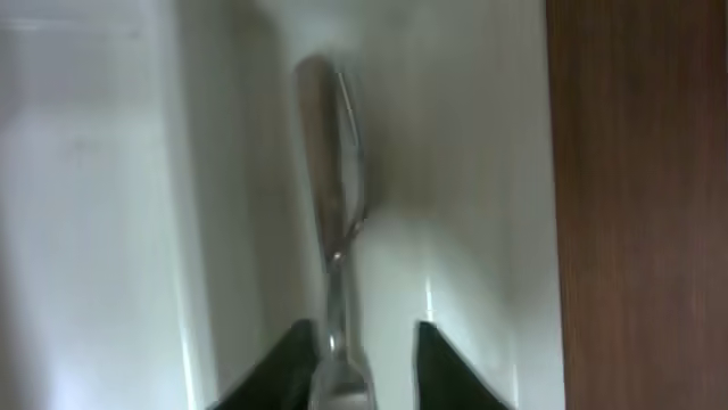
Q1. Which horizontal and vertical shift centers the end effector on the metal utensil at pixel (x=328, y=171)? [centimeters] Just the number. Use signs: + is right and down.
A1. -1.4, -1.9

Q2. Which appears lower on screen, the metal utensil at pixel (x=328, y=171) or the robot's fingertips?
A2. the robot's fingertips

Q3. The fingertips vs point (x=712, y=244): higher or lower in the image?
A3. lower

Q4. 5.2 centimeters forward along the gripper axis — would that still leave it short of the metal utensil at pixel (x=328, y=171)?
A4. yes

